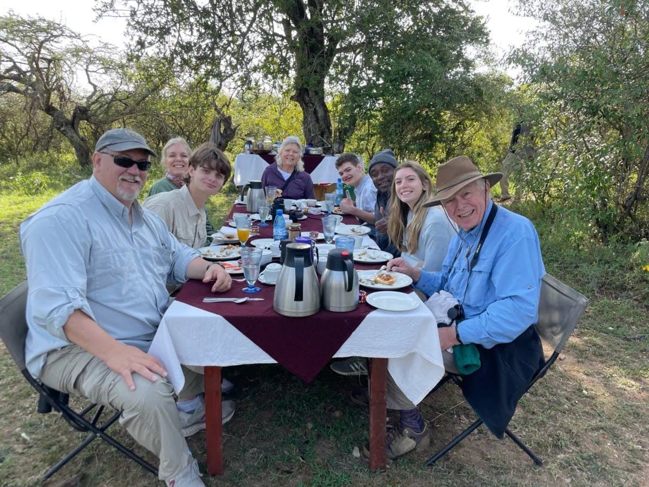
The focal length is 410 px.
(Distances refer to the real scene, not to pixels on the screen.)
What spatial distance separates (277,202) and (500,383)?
2842 mm

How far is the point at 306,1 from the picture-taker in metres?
7.66

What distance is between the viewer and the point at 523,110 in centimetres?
591

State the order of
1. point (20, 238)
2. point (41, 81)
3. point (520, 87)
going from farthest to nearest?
point (41, 81) > point (520, 87) > point (20, 238)

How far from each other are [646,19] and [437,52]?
379cm

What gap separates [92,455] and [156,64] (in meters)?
7.61

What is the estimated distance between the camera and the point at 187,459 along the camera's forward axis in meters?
1.70

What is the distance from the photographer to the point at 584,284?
4.46 meters

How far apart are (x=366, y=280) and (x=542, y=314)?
2.89ft

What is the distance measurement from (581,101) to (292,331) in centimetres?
481

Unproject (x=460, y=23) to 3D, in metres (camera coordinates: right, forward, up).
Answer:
(2.61, 7.82, 4.22)

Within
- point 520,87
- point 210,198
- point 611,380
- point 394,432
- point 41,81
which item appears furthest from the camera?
point 41,81

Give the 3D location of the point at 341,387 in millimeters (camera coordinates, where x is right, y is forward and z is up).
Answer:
(114, 2730, -961)

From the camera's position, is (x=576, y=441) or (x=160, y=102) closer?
(x=576, y=441)

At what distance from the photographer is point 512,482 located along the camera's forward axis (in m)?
2.00

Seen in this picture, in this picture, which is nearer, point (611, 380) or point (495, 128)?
point (611, 380)

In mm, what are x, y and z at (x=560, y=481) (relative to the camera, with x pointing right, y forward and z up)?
(1170, 2021, -1181)

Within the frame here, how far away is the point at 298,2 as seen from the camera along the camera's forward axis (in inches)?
300

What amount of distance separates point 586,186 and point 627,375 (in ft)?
9.34

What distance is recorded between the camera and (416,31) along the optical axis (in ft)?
25.4

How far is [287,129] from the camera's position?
1315 cm

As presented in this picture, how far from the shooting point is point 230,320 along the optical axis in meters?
1.69

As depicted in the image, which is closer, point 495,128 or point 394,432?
point 394,432
